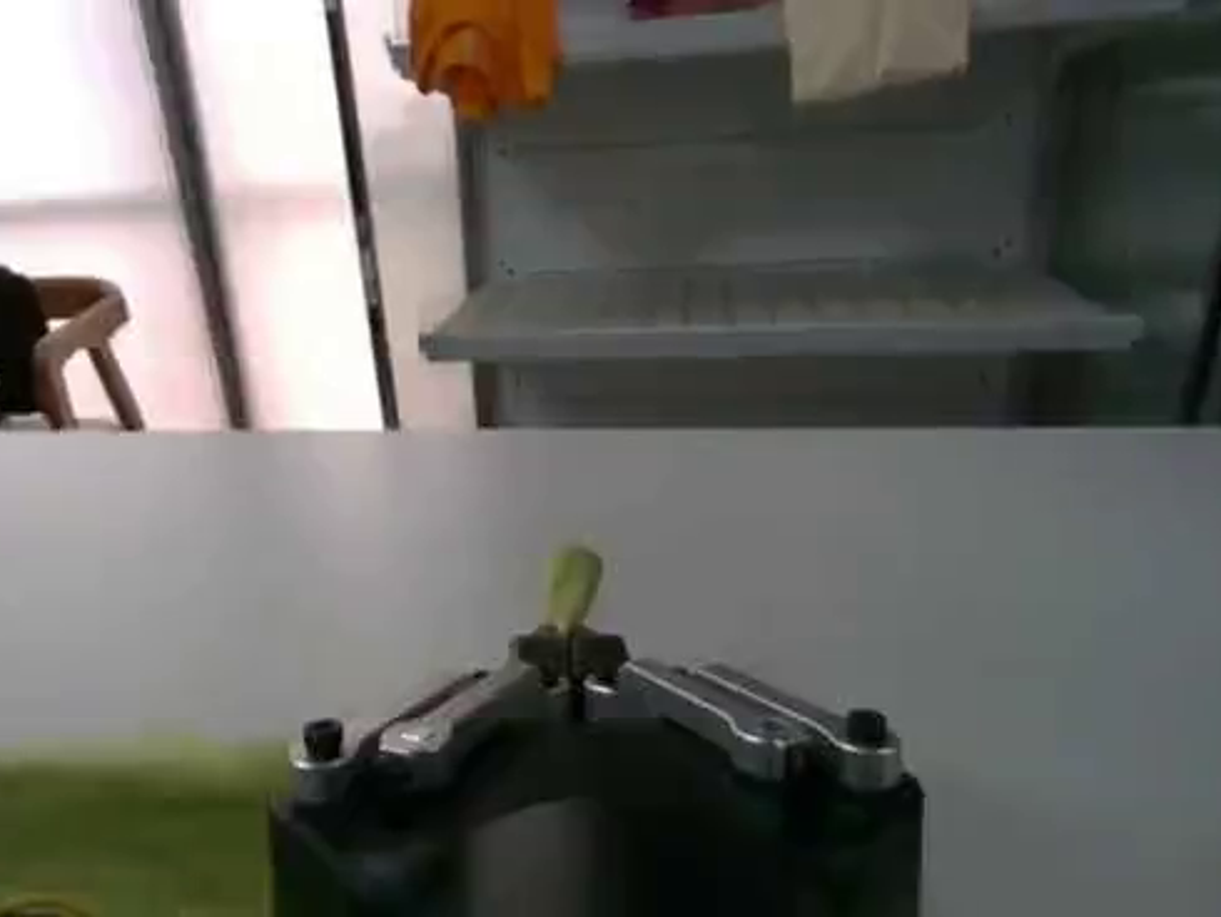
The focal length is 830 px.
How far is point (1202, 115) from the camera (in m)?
0.883
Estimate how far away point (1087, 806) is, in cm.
24.5
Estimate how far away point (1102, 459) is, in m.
0.474
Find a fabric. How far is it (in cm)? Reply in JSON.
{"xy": [868, 46], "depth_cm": 90.8}
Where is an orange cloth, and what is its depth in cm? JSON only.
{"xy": [484, 43], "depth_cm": 96.9}
